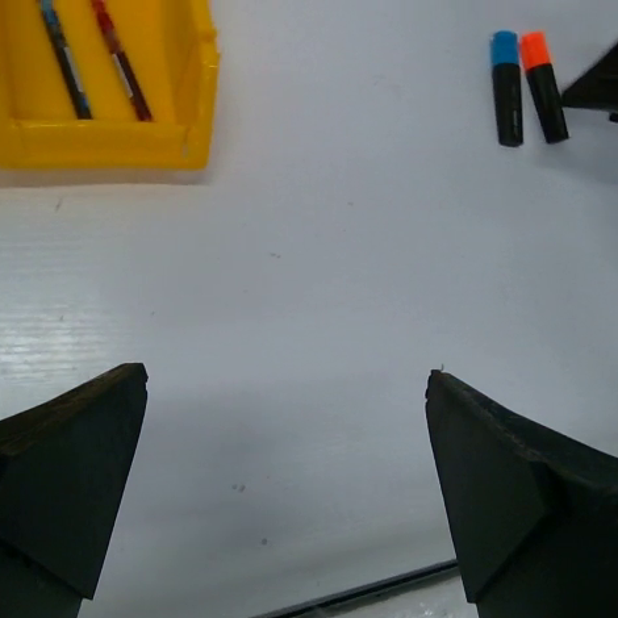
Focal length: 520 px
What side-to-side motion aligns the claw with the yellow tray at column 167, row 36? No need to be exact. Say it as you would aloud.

Left: nine centimetres.

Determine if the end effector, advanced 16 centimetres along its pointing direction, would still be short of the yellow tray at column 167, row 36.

Yes.

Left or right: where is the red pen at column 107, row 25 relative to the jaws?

Left.

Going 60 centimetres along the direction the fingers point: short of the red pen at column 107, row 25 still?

No.

